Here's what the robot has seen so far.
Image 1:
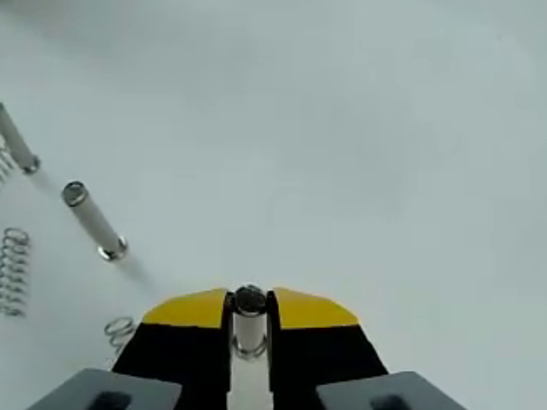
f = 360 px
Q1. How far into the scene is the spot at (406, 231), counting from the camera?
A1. 20.4cm.

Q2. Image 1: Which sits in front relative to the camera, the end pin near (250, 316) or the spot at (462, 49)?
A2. The end pin near (250, 316).

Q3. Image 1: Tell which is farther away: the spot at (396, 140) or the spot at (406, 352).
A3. The spot at (396, 140).

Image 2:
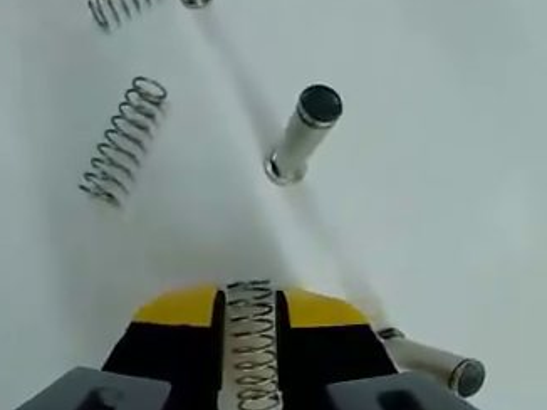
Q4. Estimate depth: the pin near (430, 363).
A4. 9.4cm.

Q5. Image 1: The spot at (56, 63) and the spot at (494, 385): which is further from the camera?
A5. The spot at (56, 63).

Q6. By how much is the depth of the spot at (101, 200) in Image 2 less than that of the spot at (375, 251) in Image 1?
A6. 6.6cm.

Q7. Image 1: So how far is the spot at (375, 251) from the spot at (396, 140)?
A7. 9.1cm.

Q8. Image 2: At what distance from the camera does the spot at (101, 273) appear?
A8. 12.6cm.

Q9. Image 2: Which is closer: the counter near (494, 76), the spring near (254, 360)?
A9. The spring.

